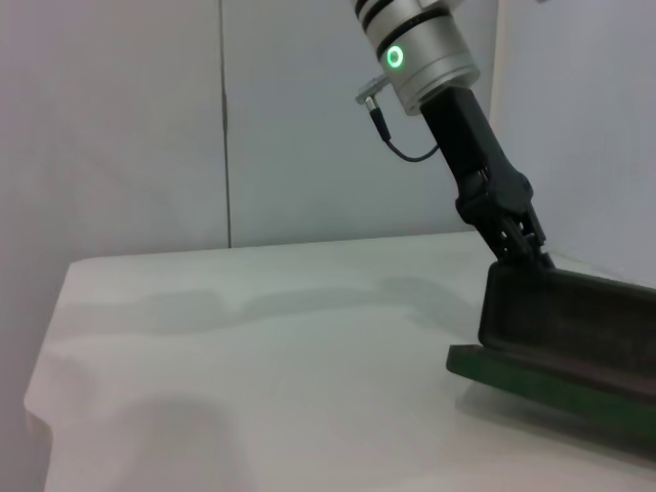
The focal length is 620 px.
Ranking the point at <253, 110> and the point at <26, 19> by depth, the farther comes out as the point at <253, 110>.
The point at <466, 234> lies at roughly 96.4 centimetres from the camera.
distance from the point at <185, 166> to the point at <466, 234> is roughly 43.7 centimetres
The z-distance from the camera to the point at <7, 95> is 71.7 centimetres.
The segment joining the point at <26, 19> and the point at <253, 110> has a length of 27.6 centimetres.
